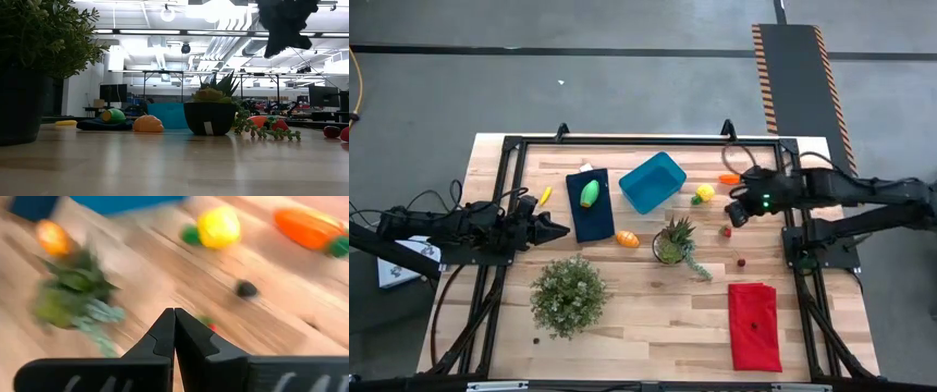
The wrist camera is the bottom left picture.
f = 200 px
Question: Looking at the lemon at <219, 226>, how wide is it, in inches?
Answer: About 2.0in, judging by the image.

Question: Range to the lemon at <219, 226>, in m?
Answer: About 0.244m from the camera.

